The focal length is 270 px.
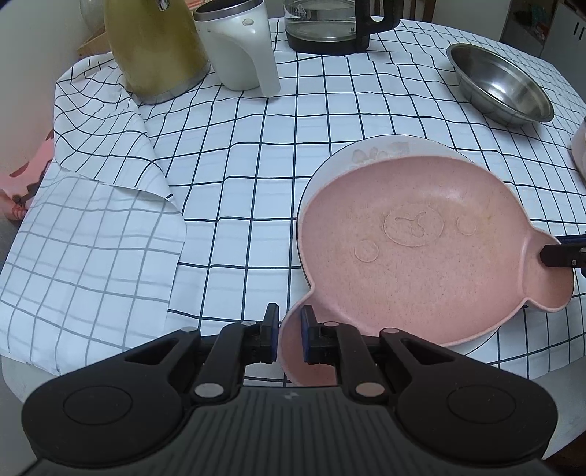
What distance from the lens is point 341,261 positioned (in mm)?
185

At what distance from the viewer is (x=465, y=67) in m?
0.298

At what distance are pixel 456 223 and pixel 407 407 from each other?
184 millimetres

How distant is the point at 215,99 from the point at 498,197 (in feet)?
1.170

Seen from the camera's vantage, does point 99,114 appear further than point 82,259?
Yes

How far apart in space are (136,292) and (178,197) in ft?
0.366

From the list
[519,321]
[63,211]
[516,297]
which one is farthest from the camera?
[63,211]

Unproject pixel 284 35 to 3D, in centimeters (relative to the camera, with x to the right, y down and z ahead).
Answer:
(-1.1, -38.4, 39.9)

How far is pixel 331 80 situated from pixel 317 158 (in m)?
0.152

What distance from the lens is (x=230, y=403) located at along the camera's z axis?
0.181 feet

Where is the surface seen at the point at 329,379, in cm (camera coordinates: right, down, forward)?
(2.3, 8.0, 14.8)

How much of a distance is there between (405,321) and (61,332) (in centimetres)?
29.3

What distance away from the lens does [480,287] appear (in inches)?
6.65

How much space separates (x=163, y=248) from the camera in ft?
0.786

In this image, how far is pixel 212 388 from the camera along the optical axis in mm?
60

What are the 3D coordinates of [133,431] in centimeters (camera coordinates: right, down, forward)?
(-3.3, 3.9, 4.1)

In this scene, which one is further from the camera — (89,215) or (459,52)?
(459,52)

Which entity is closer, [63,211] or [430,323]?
[430,323]

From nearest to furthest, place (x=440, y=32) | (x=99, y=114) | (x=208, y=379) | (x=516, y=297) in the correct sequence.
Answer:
(x=208, y=379)
(x=516, y=297)
(x=99, y=114)
(x=440, y=32)

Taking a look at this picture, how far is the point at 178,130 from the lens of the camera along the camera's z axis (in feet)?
1.058

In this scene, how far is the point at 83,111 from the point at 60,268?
31.9 cm

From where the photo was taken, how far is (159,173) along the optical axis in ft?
0.857

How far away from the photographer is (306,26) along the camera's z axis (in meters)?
0.318
